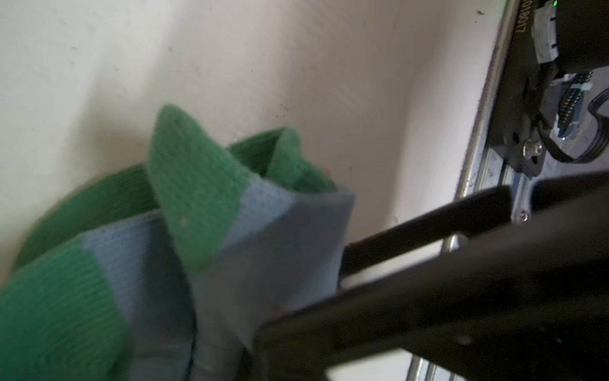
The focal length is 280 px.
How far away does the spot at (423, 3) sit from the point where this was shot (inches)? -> 6.5 inches.
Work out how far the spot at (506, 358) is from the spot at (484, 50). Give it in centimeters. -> About 18.3 centimeters apart.
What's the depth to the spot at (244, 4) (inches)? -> Looks like 4.1 inches.
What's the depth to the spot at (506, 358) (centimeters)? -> Around 10.0 centimeters.
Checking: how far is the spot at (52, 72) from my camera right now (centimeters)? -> Maybe 7.2 centimeters.
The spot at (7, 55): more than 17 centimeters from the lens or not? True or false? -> False
